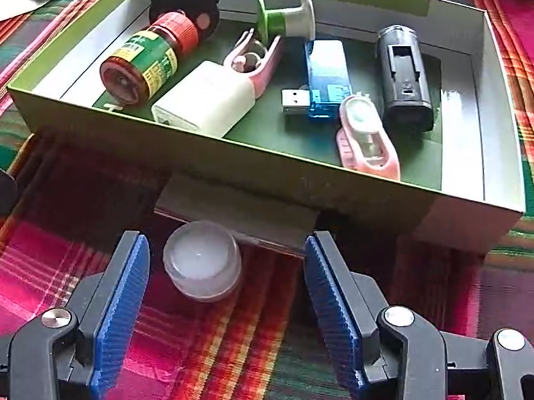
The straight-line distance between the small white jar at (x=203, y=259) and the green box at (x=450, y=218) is 92 mm.
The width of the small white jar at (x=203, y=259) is 28 mm.
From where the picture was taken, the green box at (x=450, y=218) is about 126 mm away.
